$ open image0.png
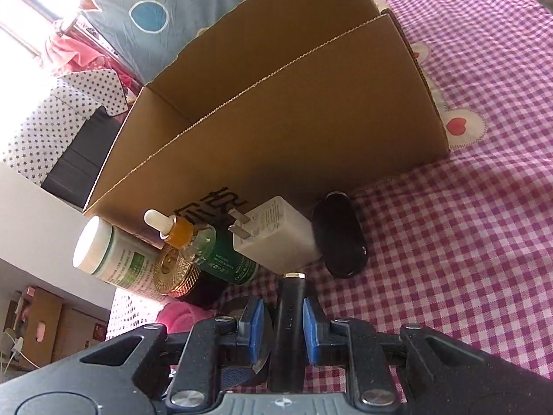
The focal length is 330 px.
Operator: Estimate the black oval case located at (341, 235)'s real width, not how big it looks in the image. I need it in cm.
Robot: 3.1 centimeters
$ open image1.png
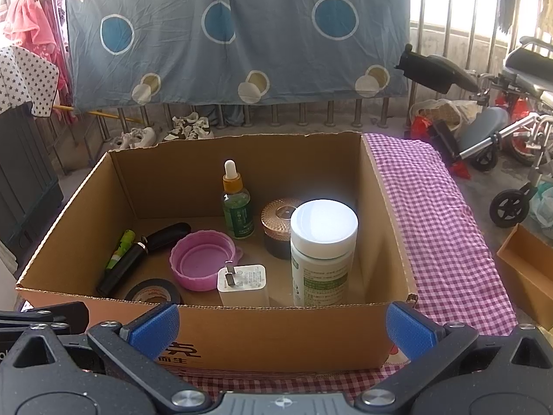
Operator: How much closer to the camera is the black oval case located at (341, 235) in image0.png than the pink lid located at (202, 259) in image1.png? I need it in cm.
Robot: 13.9 centimeters
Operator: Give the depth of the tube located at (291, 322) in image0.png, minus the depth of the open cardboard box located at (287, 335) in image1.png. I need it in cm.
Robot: -7.4 centimeters
